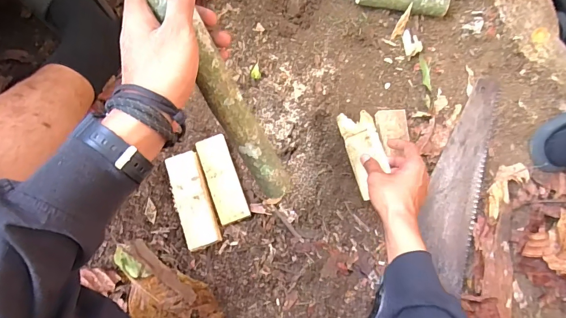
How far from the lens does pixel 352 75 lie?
68.7 centimetres

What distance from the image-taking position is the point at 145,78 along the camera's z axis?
285mm

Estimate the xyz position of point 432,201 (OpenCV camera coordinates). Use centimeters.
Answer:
(25.9, 7.3, 63.5)

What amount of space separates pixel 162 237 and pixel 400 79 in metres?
0.512

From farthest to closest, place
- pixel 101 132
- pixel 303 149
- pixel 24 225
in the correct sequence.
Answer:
pixel 303 149 > pixel 101 132 > pixel 24 225

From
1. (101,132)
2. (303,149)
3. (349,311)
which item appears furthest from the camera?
(303,149)

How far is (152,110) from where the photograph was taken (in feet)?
0.921

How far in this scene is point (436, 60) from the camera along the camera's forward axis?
2.309 ft

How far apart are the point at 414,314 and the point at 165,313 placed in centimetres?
36.7

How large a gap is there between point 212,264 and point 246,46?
0.393m

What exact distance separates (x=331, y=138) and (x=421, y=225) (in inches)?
8.51

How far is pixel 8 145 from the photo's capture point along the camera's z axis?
387 millimetres

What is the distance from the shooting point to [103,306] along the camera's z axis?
393 millimetres

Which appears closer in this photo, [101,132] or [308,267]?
[101,132]

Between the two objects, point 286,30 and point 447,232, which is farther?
point 286,30

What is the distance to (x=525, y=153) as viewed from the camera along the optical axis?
2.351 ft

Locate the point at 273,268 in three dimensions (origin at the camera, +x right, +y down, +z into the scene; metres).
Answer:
(-0.015, 0.179, 0.597)

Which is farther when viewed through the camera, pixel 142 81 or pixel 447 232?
pixel 447 232

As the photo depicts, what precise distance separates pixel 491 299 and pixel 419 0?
527 mm

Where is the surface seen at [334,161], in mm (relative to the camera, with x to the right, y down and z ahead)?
(92, 5, 653)

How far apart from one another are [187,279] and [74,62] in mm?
407

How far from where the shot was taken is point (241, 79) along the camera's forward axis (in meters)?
0.670

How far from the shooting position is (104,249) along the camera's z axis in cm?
60.1
